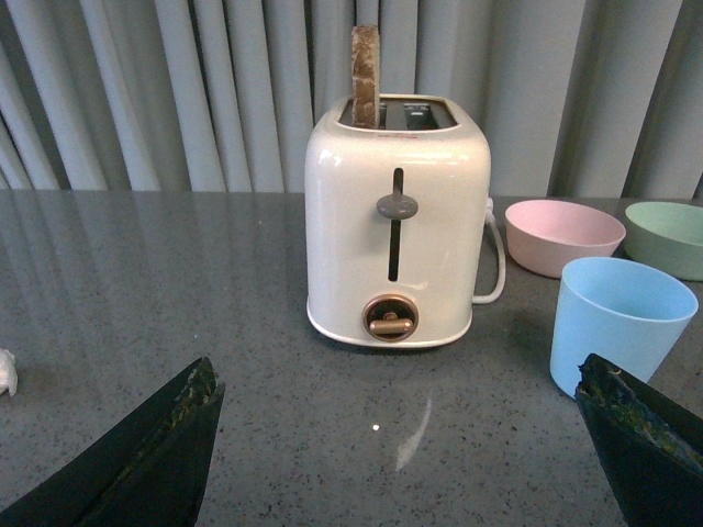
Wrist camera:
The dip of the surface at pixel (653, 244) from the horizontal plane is 79°.
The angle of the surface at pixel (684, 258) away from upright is 9°.
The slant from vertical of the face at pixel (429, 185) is 7°.
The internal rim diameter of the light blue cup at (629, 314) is 73 millimeters.
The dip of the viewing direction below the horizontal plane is 28°.
